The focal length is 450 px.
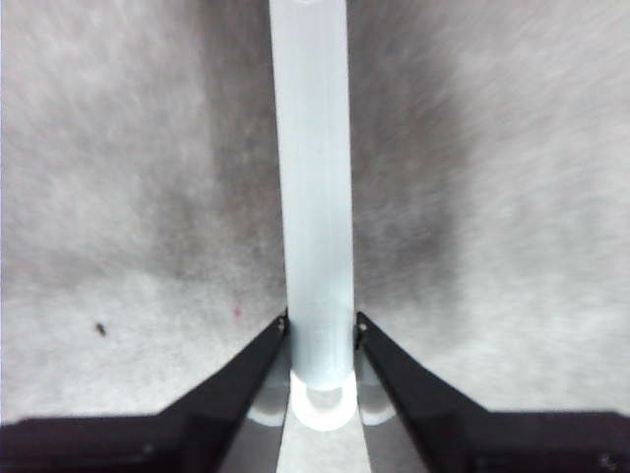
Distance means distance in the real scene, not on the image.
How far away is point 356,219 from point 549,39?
8.1cm

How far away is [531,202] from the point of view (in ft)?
0.476

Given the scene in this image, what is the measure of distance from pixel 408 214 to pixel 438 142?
0.080ft

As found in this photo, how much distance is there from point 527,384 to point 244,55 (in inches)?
5.55

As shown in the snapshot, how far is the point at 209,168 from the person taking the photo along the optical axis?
13.8 centimetres

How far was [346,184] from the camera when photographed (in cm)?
10.8

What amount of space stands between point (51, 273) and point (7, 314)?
0.020 meters

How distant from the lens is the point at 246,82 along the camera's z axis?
135 millimetres

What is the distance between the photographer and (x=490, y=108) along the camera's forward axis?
141mm

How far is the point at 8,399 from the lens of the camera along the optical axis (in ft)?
0.477

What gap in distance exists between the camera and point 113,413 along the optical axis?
0.482ft

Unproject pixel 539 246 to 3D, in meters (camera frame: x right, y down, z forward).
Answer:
(0.071, 0.003, 0.147)

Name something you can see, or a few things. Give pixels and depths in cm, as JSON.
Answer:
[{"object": "cup brush", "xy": [313, 196], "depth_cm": 10.6}]

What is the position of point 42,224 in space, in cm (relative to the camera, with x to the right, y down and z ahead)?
(-8.7, -0.4, 13.9)

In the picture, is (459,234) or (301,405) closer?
(301,405)

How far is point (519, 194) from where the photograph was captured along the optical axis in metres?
0.145

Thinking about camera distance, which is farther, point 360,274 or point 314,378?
point 360,274
